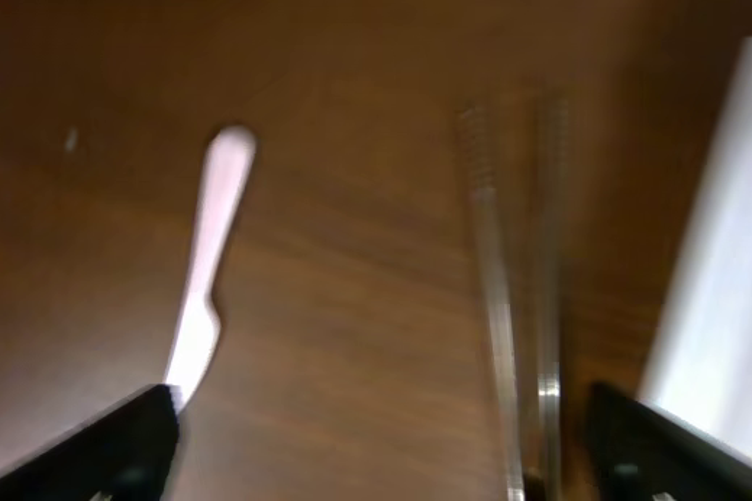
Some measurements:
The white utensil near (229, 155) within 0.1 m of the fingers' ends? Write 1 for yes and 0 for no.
0

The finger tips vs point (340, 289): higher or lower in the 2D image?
lower

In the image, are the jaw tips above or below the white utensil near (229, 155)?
below

